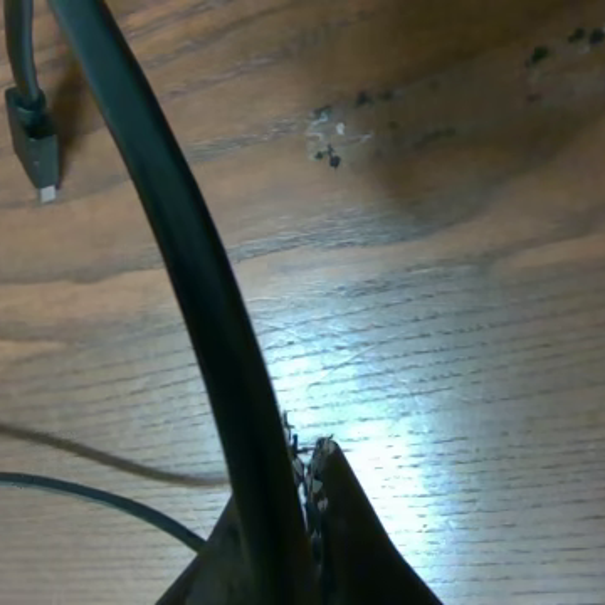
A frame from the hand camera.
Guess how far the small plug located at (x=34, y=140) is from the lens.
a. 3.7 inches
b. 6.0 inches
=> b
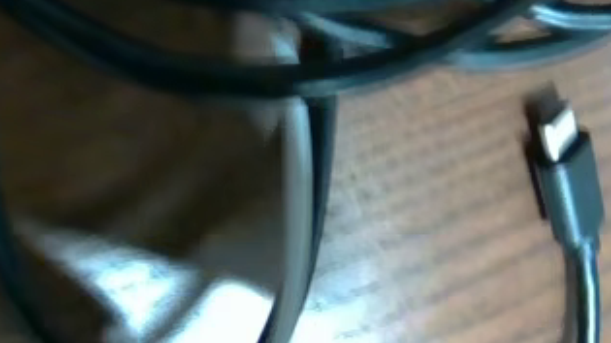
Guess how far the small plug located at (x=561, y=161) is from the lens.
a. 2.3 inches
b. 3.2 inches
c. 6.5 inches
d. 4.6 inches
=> d
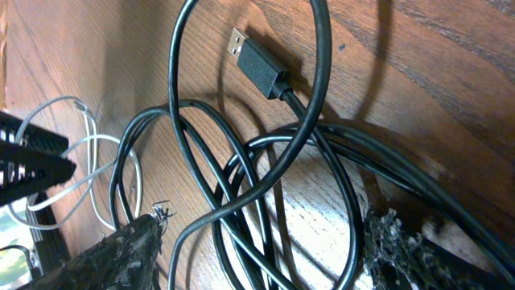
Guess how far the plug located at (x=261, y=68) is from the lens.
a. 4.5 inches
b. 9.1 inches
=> a
